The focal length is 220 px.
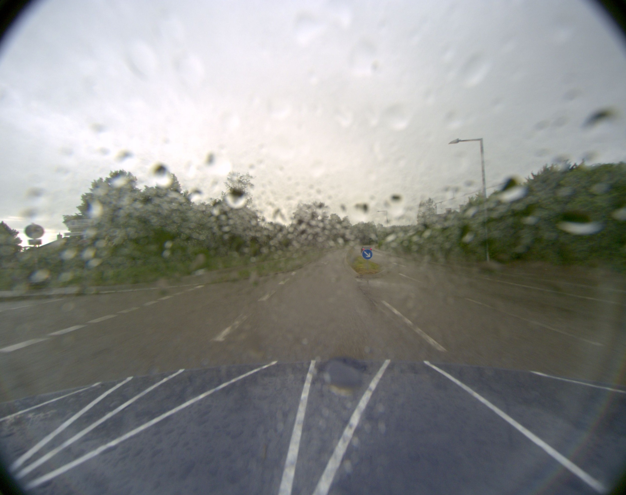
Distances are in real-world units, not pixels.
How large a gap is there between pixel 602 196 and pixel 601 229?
1.23 m

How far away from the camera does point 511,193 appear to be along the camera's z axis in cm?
1480

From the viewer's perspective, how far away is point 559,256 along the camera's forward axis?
390 inches

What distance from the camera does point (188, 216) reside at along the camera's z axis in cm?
2378

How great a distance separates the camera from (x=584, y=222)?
8.71 m

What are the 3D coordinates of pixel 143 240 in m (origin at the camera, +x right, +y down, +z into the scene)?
(-14.61, -0.80, 18.81)

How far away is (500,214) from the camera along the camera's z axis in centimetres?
1304

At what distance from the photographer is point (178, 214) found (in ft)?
80.2

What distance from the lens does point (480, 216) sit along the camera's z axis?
18.1 metres

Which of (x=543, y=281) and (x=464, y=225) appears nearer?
(x=543, y=281)

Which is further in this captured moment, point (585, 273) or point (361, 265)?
point (361, 265)

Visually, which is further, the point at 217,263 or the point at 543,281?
the point at 217,263

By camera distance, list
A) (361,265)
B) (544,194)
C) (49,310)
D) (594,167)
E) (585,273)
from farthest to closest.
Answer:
1. (361,265)
2. (544,194)
3. (594,167)
4. (585,273)
5. (49,310)

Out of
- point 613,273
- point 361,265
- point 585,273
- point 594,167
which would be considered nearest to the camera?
point 613,273

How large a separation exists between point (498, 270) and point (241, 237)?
68.6 ft

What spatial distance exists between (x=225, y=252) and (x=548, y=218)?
4141 cm

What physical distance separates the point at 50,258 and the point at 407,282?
19.3 meters

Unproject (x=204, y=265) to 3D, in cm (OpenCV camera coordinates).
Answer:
(-788, 113, 1578)

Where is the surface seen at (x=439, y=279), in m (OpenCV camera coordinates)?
(6.04, 1.42, 10.63)

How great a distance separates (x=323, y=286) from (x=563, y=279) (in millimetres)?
10007

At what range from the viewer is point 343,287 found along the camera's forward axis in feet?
29.9

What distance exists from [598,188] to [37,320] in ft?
61.2

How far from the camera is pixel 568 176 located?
35.4 ft
